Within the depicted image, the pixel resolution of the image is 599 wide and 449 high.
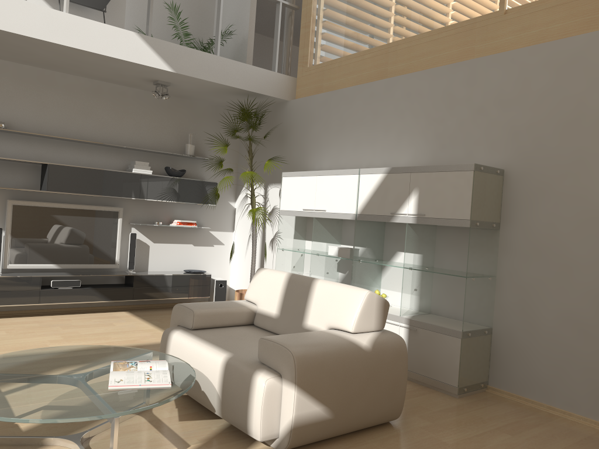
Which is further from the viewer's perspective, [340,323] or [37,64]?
[37,64]

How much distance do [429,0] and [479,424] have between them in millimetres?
3735

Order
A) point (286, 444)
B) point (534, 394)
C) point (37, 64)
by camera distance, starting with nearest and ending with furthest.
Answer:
point (286, 444)
point (534, 394)
point (37, 64)

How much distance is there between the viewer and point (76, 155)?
594cm

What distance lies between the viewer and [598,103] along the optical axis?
3566mm

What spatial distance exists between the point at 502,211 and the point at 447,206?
46 centimetres

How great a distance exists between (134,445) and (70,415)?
699 millimetres

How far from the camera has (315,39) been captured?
6.22 metres

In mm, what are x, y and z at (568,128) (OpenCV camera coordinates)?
(1926, -689, 3716)

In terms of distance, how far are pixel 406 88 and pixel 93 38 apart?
119 inches

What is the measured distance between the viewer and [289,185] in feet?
18.5

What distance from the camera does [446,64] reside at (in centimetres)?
470

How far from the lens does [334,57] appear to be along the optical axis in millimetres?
5911

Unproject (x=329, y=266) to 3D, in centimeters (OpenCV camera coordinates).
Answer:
(31, 44, 544)

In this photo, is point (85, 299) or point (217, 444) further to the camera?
point (85, 299)

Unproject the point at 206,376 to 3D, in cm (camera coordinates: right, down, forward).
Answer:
(-56, 91, 311)

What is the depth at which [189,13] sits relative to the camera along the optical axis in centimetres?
788

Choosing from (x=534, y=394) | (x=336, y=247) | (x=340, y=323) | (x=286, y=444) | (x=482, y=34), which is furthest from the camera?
(x=336, y=247)

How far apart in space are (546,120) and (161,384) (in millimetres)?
3222

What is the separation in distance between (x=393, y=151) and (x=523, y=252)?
1620 millimetres

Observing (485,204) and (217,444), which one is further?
(485,204)

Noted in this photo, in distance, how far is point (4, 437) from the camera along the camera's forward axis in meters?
2.64

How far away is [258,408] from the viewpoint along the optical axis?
2.71 m
